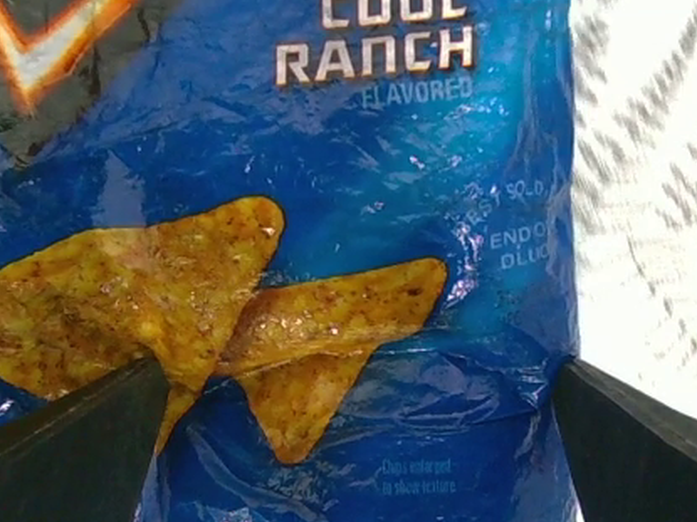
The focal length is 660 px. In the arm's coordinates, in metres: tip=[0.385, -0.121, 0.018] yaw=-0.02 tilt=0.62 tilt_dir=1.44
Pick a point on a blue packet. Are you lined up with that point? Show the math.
Blue packet: pixel (237, 130)
Spot straight below the gripper: (356, 373)
Error right in the picture ≈ -0.024 m
Error up in the picture ≈ 0.055 m
Picture right, in the arm's axes = (cos(yaw), sin(yaw)) = (cos(-0.02), sin(-0.02)) = (1.000, -0.020)
Picture up, in the arm's axes = (-sin(yaw), cos(yaw)) = (0.020, 1.000)
Move = error right × picture right + error up × picture up = -0.024 × (1.000, -0.020) + 0.055 × (0.020, 1.000) = (-0.023, 0.055) m
Goal = tip + move = (0.385, -0.121) + (-0.023, 0.055) = (0.362, -0.066) m
Distance to move = √((-0.023)² + 0.055²) = 0.060 m
Lined up (within 0.02 m)? 0.060 ≥ 0.02, so no
